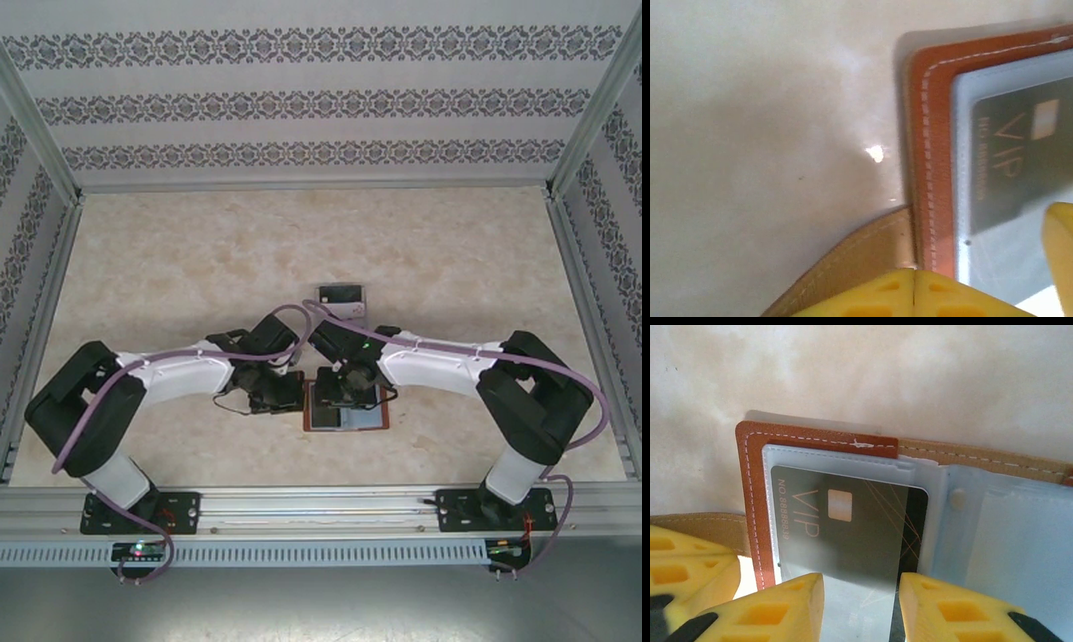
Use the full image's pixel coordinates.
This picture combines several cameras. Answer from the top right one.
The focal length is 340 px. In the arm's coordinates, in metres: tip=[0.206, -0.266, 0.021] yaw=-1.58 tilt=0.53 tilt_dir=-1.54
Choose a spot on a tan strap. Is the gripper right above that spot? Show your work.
Tan strap: pixel (841, 273)
Where the gripper would land: (903, 272)
Offset right in the picture: about -0.018 m
Offset up in the picture: about 0.008 m
Picture right, in the arm's axes = (cos(yaw), sin(yaw)) = (cos(-1.58), sin(-1.58)) = (-0.009, -1.000)
Picture up, in the arm's axes = (-sin(yaw), cos(yaw)) = (1.000, -0.009)
Move = offset right * picture right + offset up * picture up = -0.018 * (-0.009, -1.000) + 0.008 * (1.000, -0.009) = (0.008, 0.018) m
Goal = tip + move = (0.206, -0.266) + (0.008, 0.018) = (0.214, -0.248) m
Distance to move = sqrt(0.008^2 + 0.018^2) = 0.01970 m
Lined up (within 0.02 m)? 0.01970 < 0.02, so yes
